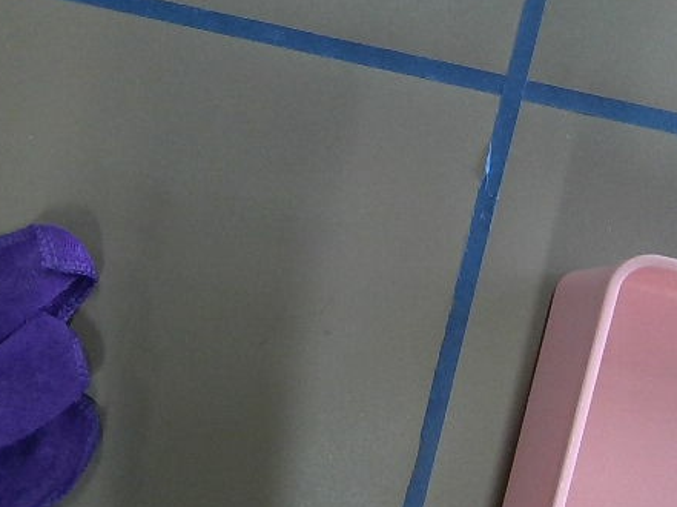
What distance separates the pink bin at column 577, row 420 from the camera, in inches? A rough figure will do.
about 10 in
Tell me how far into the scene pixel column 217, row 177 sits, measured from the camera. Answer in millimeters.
about 357 mm
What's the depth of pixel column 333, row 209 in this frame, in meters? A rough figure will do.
about 0.35 m
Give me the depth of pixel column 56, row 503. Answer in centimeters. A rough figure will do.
about 37 cm
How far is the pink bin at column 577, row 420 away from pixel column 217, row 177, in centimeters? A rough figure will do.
about 20 cm
